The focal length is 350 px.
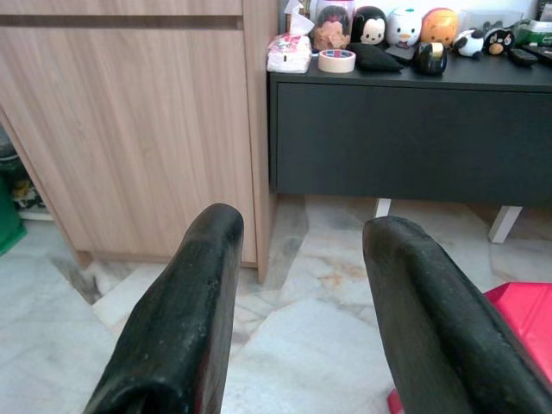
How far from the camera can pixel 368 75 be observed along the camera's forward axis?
837 mm

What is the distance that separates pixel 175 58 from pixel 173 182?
295 mm

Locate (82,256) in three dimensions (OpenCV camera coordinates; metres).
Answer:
(-0.592, 0.146, 1.059)

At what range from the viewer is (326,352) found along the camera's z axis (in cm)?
88.6

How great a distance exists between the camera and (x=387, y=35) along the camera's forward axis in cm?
104.3

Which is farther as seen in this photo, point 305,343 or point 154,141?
point 305,343

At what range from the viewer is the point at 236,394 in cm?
80.4

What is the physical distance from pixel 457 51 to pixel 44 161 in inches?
44.71

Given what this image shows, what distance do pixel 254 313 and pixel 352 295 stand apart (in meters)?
0.290

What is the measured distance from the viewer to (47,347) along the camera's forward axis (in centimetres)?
88.9

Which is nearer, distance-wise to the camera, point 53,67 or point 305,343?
point 53,67

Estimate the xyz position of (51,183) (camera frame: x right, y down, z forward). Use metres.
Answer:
(-0.568, -0.063, 0.874)

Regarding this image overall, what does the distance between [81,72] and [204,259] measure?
769mm

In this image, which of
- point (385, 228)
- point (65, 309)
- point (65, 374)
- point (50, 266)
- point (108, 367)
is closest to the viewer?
point (108, 367)

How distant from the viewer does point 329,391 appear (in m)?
0.811

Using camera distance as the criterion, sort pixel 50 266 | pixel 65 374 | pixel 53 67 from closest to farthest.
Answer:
pixel 53 67 → pixel 65 374 → pixel 50 266

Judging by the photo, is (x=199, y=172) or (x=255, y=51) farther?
(x=199, y=172)

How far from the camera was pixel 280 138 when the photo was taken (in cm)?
93.0

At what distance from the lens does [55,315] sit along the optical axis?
0.960 m

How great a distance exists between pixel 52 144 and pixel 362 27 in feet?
2.892

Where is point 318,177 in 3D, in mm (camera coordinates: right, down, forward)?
(114, -88, 995)

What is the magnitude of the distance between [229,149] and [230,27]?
0.248m

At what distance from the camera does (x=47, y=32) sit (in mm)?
640
